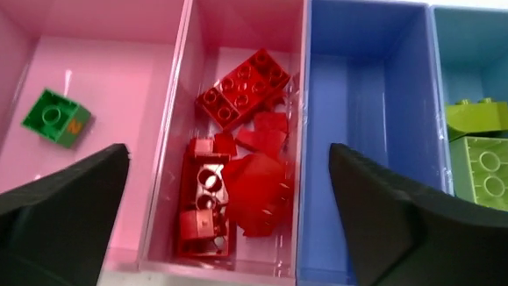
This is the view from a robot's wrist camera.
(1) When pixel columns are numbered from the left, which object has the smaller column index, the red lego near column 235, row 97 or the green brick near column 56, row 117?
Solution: The green brick
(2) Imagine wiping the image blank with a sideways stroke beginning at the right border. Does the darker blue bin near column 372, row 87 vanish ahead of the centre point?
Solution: Yes
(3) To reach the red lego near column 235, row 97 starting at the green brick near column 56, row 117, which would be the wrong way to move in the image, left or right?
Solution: Left
